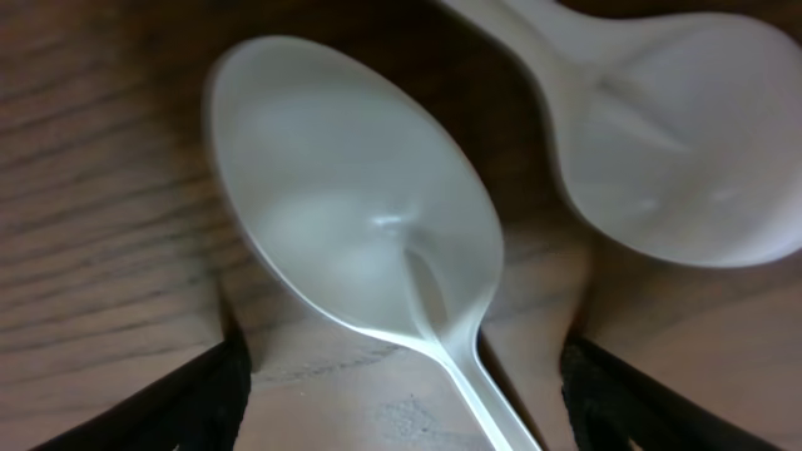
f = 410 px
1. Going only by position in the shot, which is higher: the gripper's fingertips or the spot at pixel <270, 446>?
the gripper's fingertips
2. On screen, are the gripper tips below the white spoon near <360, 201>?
yes
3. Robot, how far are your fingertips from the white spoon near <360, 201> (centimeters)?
4.4 centimeters
